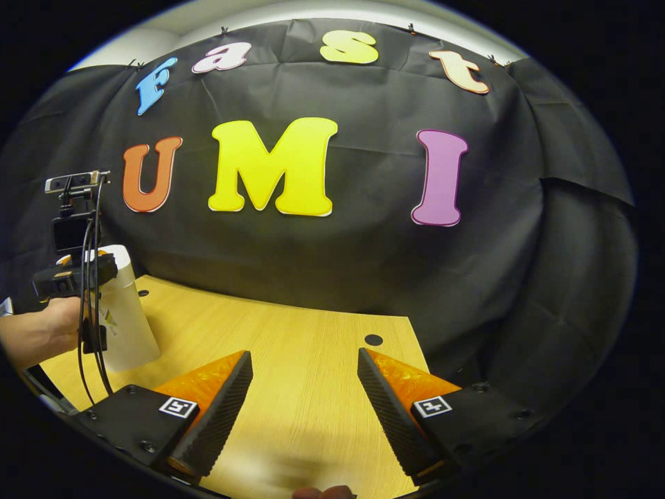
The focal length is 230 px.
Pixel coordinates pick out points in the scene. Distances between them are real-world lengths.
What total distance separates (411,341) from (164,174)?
101.1 cm

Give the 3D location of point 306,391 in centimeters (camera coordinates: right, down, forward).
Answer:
(-4.8, 35.7, 39.5)

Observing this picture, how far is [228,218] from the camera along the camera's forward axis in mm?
592

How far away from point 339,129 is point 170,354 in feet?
2.656

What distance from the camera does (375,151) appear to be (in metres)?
0.519

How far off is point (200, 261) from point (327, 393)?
0.593m

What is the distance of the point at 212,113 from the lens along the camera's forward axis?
1.612 ft

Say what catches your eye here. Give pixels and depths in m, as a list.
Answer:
- wooden table [292,409]: 0.337 m

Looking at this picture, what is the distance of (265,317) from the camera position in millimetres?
651

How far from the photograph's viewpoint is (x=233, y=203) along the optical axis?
1.883 feet

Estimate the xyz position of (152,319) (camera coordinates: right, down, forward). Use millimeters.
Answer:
(-572, 256, 499)

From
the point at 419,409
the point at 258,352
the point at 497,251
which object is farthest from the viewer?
the point at 497,251

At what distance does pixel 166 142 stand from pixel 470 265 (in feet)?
3.621

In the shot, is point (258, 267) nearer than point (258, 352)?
No

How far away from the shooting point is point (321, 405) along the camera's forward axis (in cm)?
35.7

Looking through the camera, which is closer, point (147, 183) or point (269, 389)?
point (269, 389)

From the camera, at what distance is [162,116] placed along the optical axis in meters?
0.463

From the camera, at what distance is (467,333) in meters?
0.705
